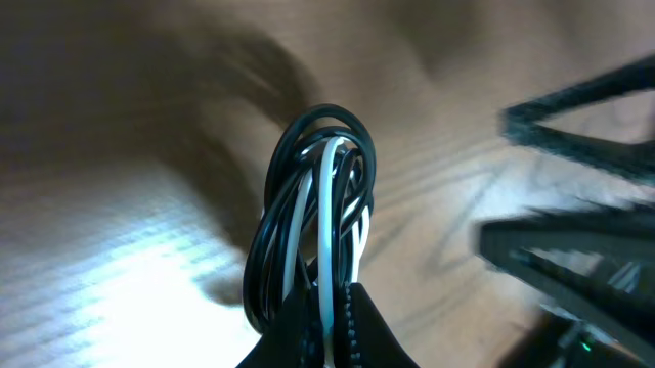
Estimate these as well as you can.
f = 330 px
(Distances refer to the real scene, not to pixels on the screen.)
Q: distance between the spot at pixel (x=503, y=77) and the spot at pixel (x=302, y=19)?
Answer:
around 17.1 cm
What depth would a depth sensor at the camera report for the spot at pixel (x=88, y=133)?
Answer:
around 11.6 cm
In this picture, how far from the camera is the spot at pixel (x=503, y=77)?
Answer:
around 24.8 cm
Looking at this photo, is the spot at pixel (x=302, y=19) or the spot at pixel (x=346, y=170) farther from where the picture was taken?
Answer:
the spot at pixel (x=302, y=19)
What's the depth of the spot at pixel (x=61, y=196) in this frame?
Answer:
around 11.5 cm
What is the depth value of the spot at pixel (x=81, y=112)?
Answer:
around 11.4 cm
